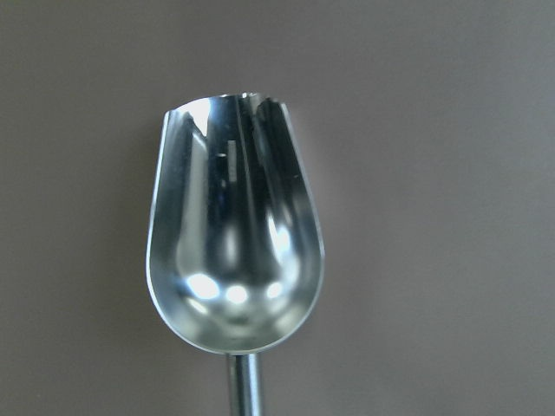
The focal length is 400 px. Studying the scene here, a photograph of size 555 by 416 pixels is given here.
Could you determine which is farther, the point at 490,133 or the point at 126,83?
the point at 126,83

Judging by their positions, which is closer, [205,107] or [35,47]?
[205,107]

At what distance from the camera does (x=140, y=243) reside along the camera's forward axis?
26.2 centimetres

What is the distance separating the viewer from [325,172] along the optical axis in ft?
0.80

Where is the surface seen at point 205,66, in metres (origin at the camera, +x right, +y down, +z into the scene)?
(-0.044, -0.086, 0.244)

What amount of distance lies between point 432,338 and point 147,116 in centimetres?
22.4

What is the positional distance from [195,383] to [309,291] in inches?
4.16

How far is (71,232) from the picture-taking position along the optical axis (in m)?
0.27

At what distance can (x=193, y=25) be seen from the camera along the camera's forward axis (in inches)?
9.56

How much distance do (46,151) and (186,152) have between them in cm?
10.0

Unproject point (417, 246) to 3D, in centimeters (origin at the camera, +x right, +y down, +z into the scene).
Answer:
(8.4, 2.4, 24.2)

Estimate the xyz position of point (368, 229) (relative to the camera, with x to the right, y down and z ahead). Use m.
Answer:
(0.055, 0.014, 0.244)

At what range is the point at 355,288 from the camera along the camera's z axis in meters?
0.25

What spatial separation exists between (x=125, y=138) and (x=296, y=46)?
12.1cm

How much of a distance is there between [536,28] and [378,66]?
0.288ft

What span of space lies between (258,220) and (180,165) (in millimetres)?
57

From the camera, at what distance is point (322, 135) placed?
241mm

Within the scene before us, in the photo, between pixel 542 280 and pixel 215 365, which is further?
pixel 215 365

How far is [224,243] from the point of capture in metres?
0.23

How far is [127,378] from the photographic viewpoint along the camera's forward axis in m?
0.27

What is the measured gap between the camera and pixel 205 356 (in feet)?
0.87
